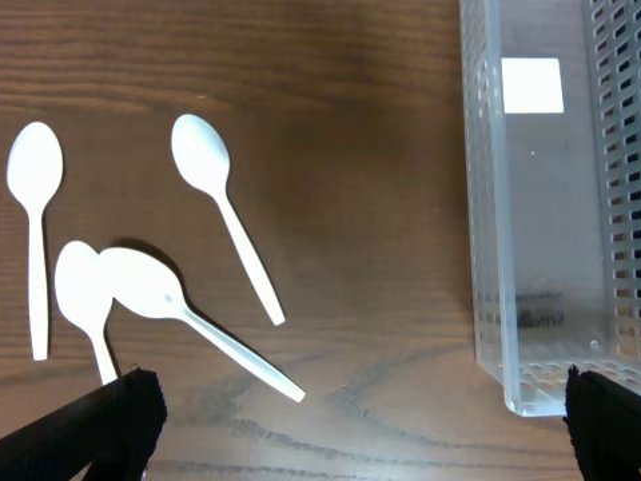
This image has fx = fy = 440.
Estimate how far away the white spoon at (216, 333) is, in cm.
30.8
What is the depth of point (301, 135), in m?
0.32
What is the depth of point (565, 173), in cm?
33.2
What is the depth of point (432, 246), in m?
0.32
